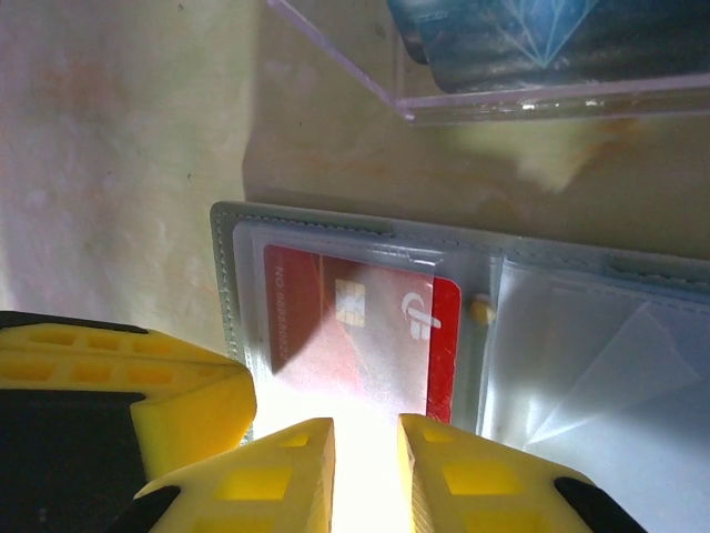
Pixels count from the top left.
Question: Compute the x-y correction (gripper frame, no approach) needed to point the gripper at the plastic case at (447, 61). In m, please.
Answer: The gripper should go 0.013 m to the right and 0.073 m up.

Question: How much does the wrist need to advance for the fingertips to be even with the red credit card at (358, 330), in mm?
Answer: Still 19 mm.

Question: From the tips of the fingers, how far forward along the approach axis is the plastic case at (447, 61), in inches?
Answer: Roughly 0.3 in ahead of the tips.

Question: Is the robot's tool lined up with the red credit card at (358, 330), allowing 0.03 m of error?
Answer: yes

